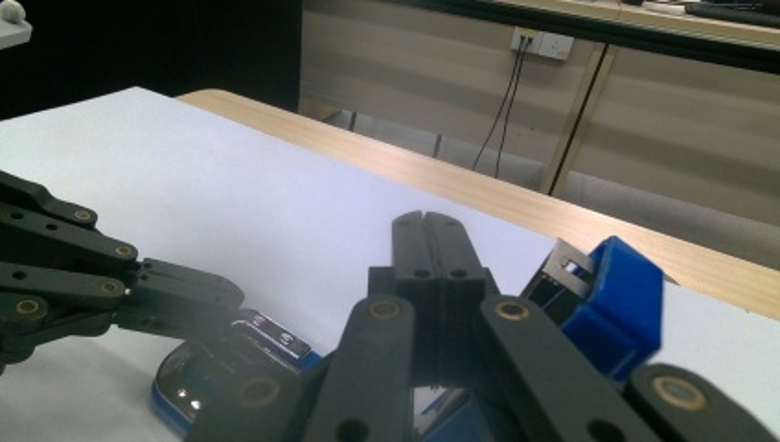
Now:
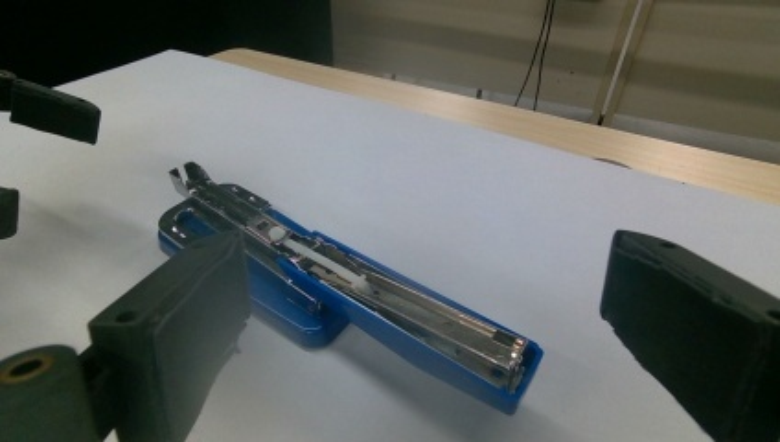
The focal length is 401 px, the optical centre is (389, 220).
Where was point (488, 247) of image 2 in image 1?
hidden
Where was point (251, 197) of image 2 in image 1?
[283, 335]
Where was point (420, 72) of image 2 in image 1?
[386, 114]
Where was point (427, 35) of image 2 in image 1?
[396, 79]
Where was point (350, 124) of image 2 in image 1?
[372, 212]
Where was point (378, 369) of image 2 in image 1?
out of view
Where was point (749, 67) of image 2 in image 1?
[687, 141]
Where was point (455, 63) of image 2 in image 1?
[421, 109]
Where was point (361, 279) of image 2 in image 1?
out of view
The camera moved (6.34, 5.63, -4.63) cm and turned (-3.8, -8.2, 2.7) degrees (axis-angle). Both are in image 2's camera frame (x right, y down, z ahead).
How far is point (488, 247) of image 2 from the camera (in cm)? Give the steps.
Same point in image 1: hidden, so can't triangulate
Depth by eye ≈ 22.4 cm
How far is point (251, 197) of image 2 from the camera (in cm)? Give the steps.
Same point in image 1: (283, 335)
Lens distortion: small
Without the rotation = (283, 335) rotated by (3.8, 8.2, -2.7) degrees = (348, 307)
Shift in y = 307 − 197 = 110 px
Pixels from centre = 307 − 220 = 87 px
Depth = (focal length × move down − pixels from centre × move ahead) ÷ shift = (401 × 5.63 − 87 × (-4.63)) ÷ 110 = (2257.63 − (-402.81)) ÷ 110 = 2660.44 ÷ 110 = 24.2 cm
